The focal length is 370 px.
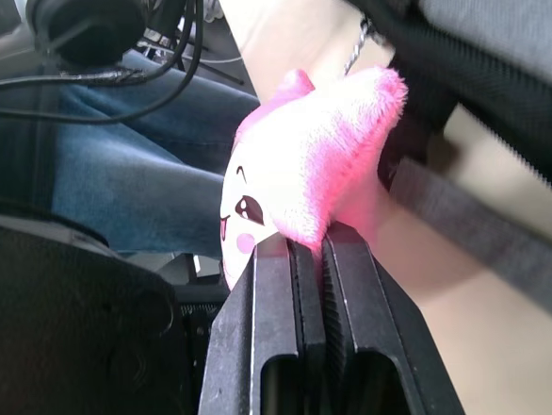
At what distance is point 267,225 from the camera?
0.312 ft

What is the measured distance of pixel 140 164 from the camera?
21.20 inches

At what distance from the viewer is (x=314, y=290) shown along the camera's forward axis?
6.9 cm

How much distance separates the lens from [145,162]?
54.4 centimetres

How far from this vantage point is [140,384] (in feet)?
0.65

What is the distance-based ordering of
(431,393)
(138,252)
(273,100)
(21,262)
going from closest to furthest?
(431,393)
(273,100)
(21,262)
(138,252)

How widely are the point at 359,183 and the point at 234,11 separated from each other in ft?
1.02

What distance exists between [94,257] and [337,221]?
0.19m

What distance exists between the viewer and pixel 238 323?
6.4cm

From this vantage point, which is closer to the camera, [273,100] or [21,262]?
[273,100]

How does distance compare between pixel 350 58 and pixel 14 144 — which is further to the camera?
pixel 14 144

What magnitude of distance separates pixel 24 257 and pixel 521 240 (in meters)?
0.23

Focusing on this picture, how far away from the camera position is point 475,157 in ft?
0.49

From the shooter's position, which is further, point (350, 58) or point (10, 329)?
point (350, 58)

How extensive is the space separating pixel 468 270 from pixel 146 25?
0.23 m

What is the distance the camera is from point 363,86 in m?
0.09

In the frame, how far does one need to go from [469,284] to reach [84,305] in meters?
0.19

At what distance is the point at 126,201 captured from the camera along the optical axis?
51.5 centimetres

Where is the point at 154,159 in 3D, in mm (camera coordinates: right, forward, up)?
(-188, 560, 73)

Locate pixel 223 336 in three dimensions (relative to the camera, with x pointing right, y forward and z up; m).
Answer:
(-0.009, 0.063, -0.022)

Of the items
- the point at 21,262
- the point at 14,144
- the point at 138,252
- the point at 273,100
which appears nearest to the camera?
the point at 273,100

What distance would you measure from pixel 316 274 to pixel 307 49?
0.711ft

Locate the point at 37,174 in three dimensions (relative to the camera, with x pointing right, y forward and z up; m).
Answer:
(-0.307, 0.461, 0.043)
